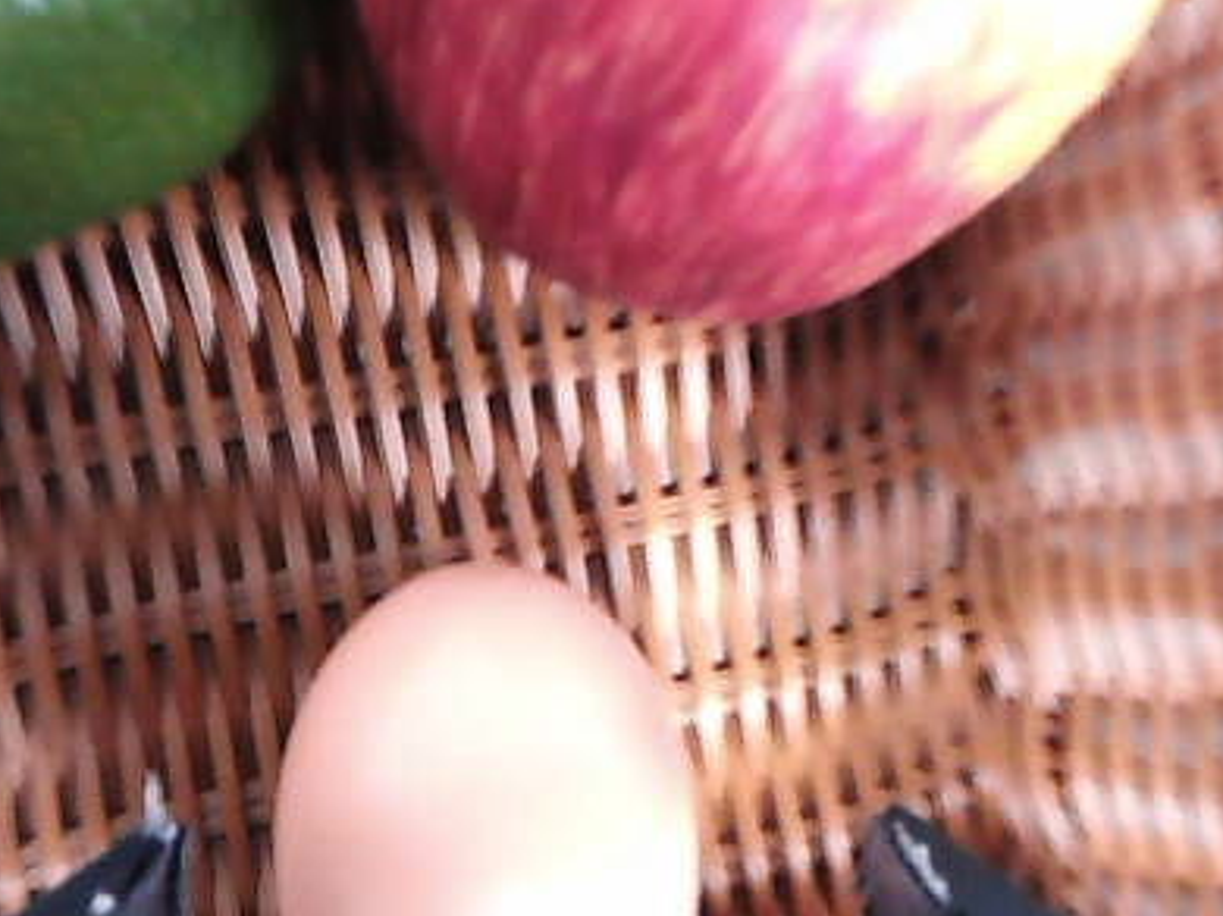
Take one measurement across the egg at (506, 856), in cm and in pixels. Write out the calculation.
True size ≈ 4.3 cm
Endpoints: (274, 856), (697, 856)
Size in pixels = 697 − 274 = 423 px
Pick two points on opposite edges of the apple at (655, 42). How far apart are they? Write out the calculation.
True size ≈ 6.6 cm
Endpoints: (368, 42), (1136, 42)
Size in pixels = 1136 − 368 = 768 px
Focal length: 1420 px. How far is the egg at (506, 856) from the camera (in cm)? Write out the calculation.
Depth = focal length × true size / size in pixels = 1420 × 4.3 / 423 = 14.4 cm
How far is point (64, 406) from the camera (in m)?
0.166
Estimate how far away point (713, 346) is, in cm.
17.5
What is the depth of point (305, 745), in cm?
14.2
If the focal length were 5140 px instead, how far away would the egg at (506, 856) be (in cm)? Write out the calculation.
Depth = focal length × true size / size in pixels = 5140 × 4.3 / 423 = 52.3 cm
